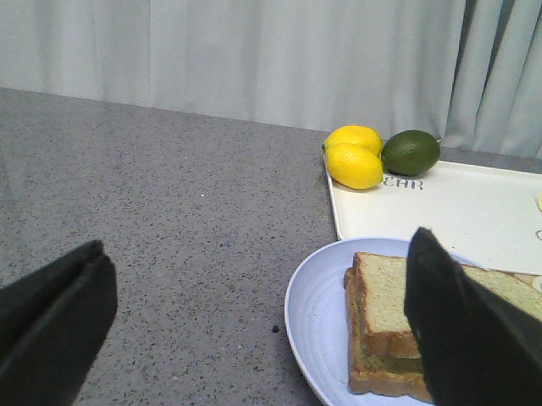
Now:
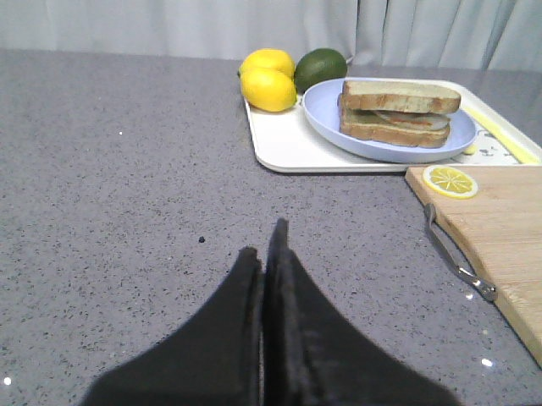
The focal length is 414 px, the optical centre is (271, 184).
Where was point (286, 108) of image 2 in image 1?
[371, 187]
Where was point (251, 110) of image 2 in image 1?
[334, 185]
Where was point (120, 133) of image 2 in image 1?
[202, 195]
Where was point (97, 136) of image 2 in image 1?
[180, 196]
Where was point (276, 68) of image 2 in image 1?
[363, 146]
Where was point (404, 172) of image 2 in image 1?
hidden
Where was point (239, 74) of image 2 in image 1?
[324, 147]
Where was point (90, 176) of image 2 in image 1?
[168, 238]
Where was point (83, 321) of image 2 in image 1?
out of view
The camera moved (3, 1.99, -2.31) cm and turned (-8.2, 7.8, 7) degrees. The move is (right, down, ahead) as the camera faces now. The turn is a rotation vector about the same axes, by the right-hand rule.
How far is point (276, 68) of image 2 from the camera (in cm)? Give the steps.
Match in image 1: (363, 146)
Lens distortion: small
Without the rotation = (363, 146) rotated by (8.2, -7.8, -7) degrees = (298, 79)
Disparity in x = 298 - 276 = 22 px
Pixels from centre = 298 - 271 = 27 px
Depth = (focal length * move right - pixels from centre * move ahead) / disparity = (414 * 3 - 27 * (-2.31)) / 22 = (1242 - (-62.37)) / 22 = 1304.37 / 22 = 59.3 cm
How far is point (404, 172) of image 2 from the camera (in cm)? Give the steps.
Match in image 1: hidden, so can't triangulate
Depth by eye ~ 49.1 cm
